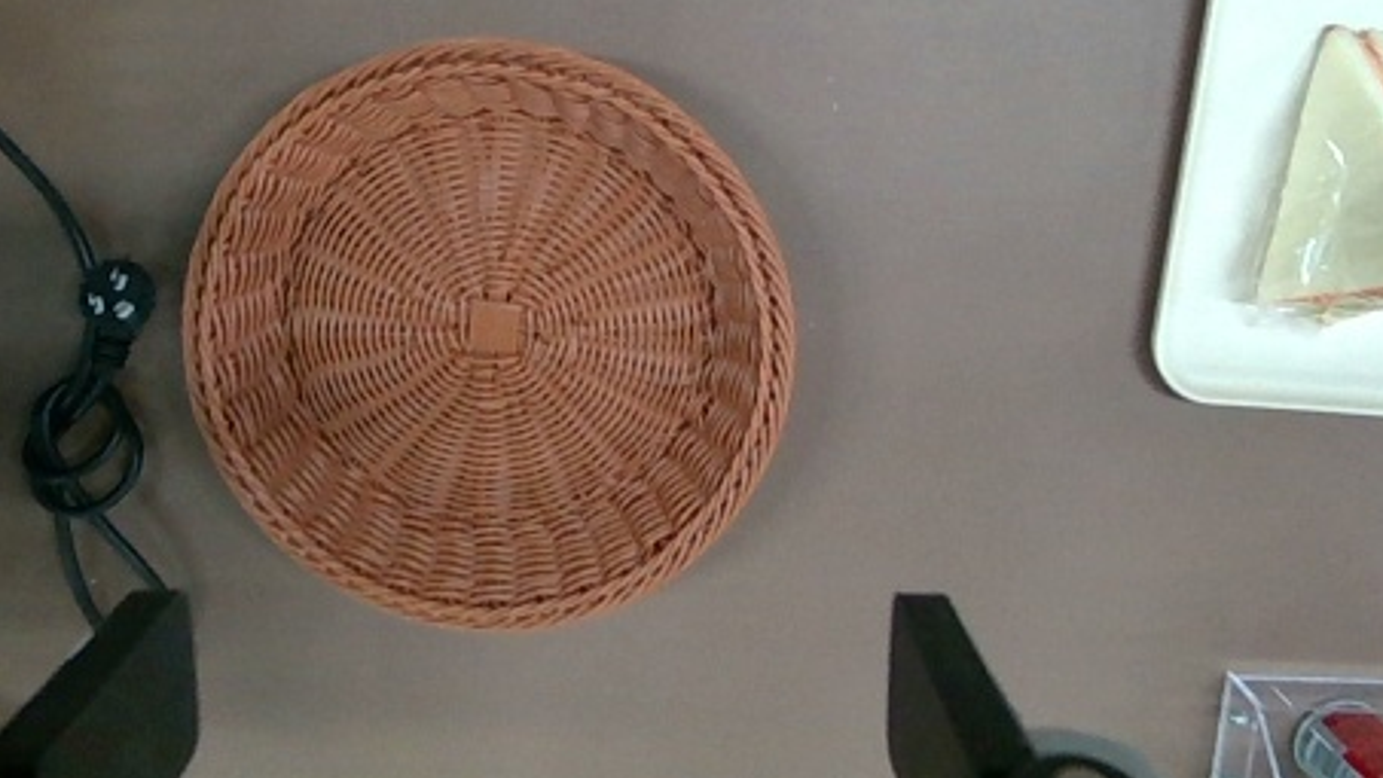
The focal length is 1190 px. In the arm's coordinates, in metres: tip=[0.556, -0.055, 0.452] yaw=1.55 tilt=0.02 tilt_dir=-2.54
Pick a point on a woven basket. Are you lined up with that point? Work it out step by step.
Woven basket: at (493, 312)
Going straight down, the gripper lands at: (619, 202)
Gap right in the image ≈ -0.065 m
Gap up in the image ≈ -0.056 m
Image right, in the arm's axes = (cos(yaw), sin(yaw)) = (cos(1.55), sin(1.55)) = (0.021, 1.000)
Image up, in the arm's axes = (-sin(yaw), cos(yaw)) = (-1.000, 0.021)
Move = gap right · image right + gap up · image up = -0.065 · (0.021, 1.000) + (-0.056) · (-1.000, 0.021) = (0.055, -0.066) m
Goal = tip + move = (0.556, -0.055) + (0.055, -0.066) = (0.611, -0.121) m
Length of the move = √(0.055² + (-0.066)²) = 0.086 m
Lined up (within 0.02 m)? 0.086 ≥ 0.02, so no
